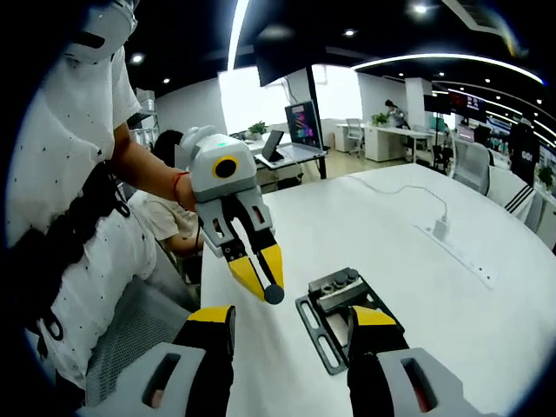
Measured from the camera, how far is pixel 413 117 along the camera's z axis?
3.107 m

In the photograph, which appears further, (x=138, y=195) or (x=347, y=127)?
(x=347, y=127)

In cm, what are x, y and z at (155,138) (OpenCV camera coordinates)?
(-200.8, -126.0, 210.7)

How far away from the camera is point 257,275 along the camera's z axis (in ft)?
0.557

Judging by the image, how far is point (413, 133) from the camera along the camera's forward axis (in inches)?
92.87

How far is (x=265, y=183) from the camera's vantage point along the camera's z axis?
3002 millimetres

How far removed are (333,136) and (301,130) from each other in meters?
3.847

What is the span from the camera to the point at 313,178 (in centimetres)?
215.1

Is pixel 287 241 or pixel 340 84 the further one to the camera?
pixel 340 84

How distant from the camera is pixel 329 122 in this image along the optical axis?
3939 millimetres

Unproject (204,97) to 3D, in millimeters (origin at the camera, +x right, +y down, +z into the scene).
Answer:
(-1799, -2723, 3140)

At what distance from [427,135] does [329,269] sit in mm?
3636

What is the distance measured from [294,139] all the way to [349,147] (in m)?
3.384

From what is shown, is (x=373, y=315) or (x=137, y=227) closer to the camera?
(x=373, y=315)

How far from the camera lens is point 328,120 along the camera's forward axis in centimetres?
391.5

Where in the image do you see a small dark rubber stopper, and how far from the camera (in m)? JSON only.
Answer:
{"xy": [274, 294], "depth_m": 0.159}

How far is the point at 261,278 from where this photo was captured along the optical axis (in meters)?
0.364

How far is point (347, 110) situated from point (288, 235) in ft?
15.216
